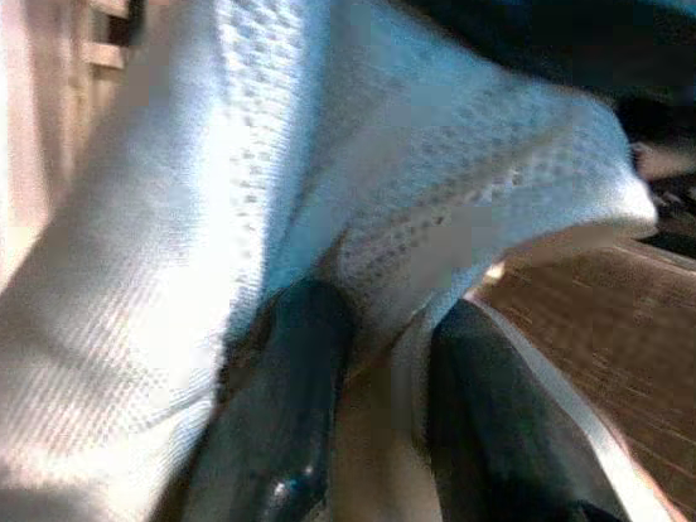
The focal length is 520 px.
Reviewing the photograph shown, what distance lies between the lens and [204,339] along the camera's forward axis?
7.0 centimetres

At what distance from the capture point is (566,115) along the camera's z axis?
0.251 feet

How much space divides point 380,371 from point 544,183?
0.039m

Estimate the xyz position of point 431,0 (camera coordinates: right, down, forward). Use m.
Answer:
(0.012, -0.037, 0.073)

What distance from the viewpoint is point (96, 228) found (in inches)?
2.46

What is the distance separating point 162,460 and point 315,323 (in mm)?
29

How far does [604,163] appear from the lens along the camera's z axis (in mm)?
76

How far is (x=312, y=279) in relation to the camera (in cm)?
9.0

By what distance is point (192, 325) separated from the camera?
67mm

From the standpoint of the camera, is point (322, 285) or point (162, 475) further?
point (322, 285)

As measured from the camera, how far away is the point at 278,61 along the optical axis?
0.073 metres

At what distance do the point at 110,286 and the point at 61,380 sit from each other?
0.47 inches

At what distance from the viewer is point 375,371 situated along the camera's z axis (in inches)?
3.39

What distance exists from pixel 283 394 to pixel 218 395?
0.014 metres

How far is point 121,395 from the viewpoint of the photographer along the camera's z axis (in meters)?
0.060

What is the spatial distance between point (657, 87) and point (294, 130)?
5.4cm

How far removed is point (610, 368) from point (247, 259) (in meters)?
0.544

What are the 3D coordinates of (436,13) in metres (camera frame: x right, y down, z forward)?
(0.013, -0.035, 0.073)

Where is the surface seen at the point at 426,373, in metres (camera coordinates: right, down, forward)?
(0.012, 0.018, 0.081)

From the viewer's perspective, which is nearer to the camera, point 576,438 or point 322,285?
point 576,438
